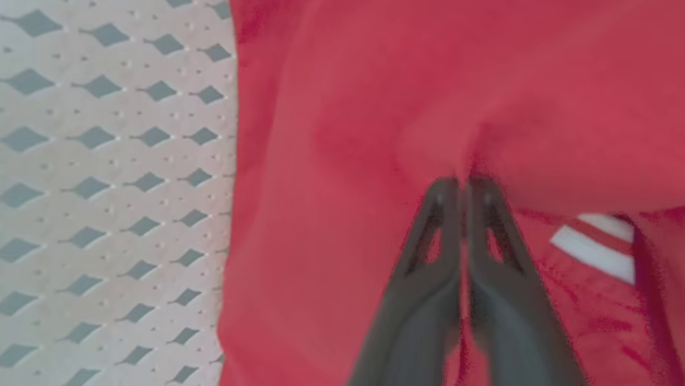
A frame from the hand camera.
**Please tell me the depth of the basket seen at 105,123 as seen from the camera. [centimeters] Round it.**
15

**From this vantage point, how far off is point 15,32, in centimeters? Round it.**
12

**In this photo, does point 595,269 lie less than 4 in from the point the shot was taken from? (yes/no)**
No

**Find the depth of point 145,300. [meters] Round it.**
0.17

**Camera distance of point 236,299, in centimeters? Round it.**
18

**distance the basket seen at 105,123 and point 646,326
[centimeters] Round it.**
16

